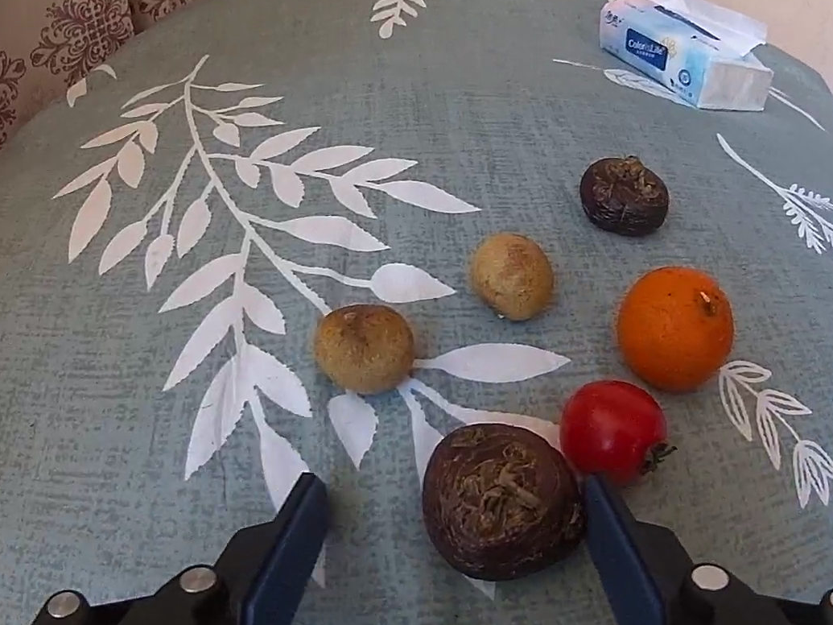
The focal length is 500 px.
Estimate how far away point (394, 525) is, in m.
0.12
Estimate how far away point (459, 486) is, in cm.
10.9
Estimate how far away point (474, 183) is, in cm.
21.0
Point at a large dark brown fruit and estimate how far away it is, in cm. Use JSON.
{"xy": [501, 502], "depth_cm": 10.4}
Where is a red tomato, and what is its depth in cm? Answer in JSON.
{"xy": [612, 430], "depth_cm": 11.8}
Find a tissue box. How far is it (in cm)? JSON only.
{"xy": [689, 55], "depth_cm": 27.4}
